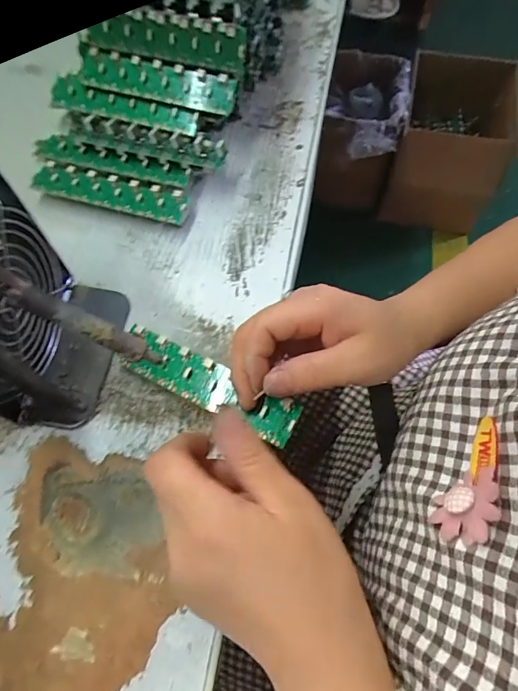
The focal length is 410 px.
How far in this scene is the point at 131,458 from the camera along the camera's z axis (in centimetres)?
27.3

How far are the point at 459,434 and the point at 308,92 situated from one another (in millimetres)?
387

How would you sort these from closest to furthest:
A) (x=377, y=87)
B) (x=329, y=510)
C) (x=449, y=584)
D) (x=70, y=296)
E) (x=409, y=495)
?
(x=449, y=584)
(x=409, y=495)
(x=70, y=296)
(x=329, y=510)
(x=377, y=87)

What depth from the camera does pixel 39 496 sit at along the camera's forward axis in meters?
0.263

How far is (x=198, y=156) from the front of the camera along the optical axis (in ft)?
1.165

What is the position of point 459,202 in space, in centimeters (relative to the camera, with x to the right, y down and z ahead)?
(57.3, -41.0, 117.7)

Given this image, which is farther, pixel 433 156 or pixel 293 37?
pixel 433 156

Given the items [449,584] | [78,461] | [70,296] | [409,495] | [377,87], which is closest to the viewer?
[449,584]

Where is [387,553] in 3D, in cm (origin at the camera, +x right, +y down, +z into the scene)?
(7.1, 11.5, 22.8)

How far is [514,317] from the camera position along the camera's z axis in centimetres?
23.3

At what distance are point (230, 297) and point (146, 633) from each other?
22.5 cm

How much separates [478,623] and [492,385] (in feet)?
0.363

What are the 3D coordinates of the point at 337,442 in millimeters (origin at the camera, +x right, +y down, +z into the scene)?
(84, 104, 442)

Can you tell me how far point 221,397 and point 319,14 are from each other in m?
0.490

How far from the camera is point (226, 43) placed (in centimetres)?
33.4

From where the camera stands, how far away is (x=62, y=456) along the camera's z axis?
10.75 inches

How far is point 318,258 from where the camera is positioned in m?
1.356

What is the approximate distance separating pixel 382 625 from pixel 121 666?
14.3cm

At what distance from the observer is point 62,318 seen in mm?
190

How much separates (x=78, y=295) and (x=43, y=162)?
0.435 feet

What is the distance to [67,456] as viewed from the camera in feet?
0.897

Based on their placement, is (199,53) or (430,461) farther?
(199,53)
